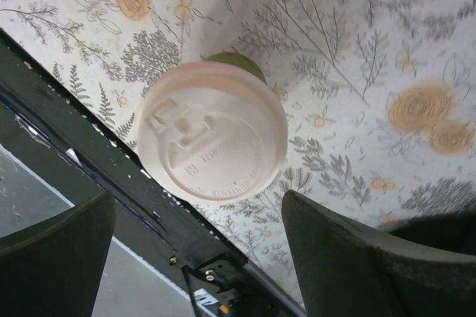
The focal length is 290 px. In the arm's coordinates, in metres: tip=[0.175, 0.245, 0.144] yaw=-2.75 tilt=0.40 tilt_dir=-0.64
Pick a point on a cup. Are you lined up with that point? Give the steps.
Cup: pixel (211, 124)
Going straight down, the gripper lands at: (206, 170)
Error right in the picture: about 0.002 m
Error up in the picture: about 0.029 m
Picture right, in the arm's axes = (cos(yaw), sin(yaw)) = (cos(-2.75), sin(-2.75)) = (-0.924, -0.382)
Picture up, in the arm's axes = (-sin(yaw), cos(yaw)) = (0.382, -0.924)
Move = error right * picture right + error up * picture up = 0.002 * (-0.924, -0.382) + 0.029 * (0.382, -0.924) = (0.009, -0.028) m
New position = tip + move = (0.175, 0.245) + (0.009, -0.028) = (0.184, 0.217) m
Distance to move = sqrt(0.009^2 + (-0.028)^2) = 0.029 m
Lined up (within 0.02 m)? 0.029 >= 0.02, so no
